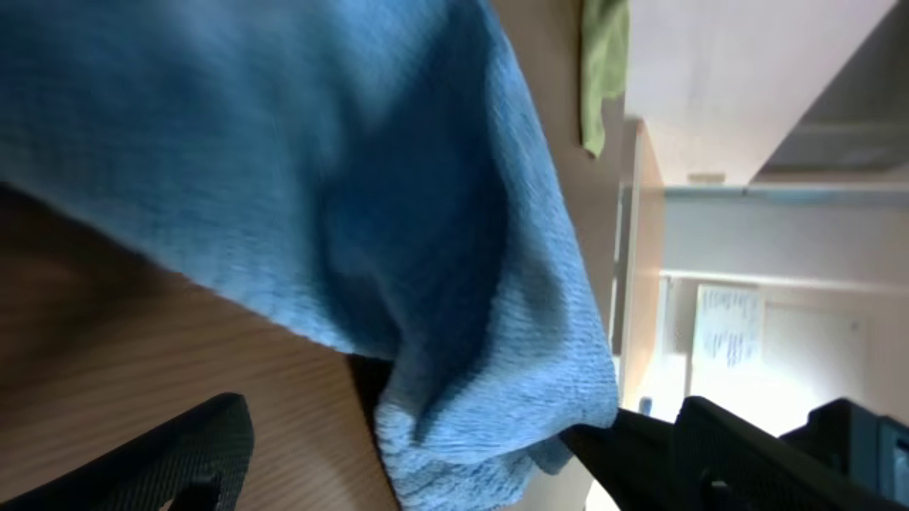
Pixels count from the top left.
[request] Does the direction the gripper faces take it within 1 inch of the cloth located at (294, 142)? Return a boolean.
[reply] False
[request] Along the approach direction, how far must the gripper still advance to reach the cloth located at (294, 142)? Reply in plain English.
[reply] About 3.1 inches along the axis.
